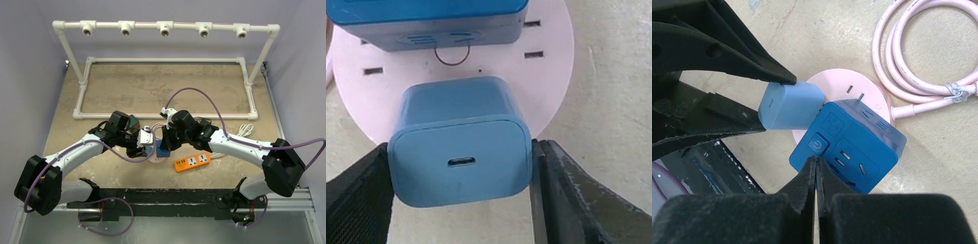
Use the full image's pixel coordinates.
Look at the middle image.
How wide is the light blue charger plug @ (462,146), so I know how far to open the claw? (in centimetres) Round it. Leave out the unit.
4
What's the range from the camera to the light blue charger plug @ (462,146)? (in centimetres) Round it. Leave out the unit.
13
